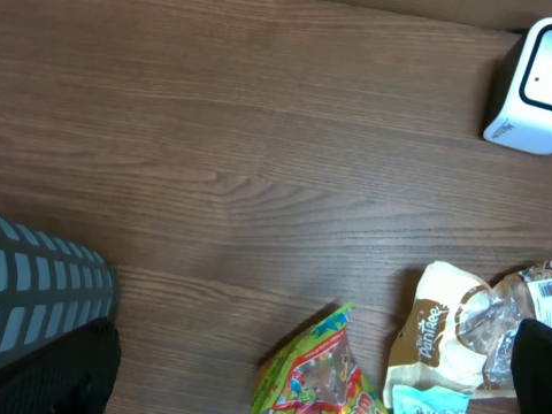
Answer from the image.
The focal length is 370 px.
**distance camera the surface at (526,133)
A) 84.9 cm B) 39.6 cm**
B

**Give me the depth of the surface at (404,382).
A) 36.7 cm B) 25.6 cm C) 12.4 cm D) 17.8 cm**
A

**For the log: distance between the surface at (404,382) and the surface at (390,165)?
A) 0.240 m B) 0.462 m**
A

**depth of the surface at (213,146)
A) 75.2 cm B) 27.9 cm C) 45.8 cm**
C

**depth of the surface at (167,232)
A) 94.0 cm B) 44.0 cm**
B

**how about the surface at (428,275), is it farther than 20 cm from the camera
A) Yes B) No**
A

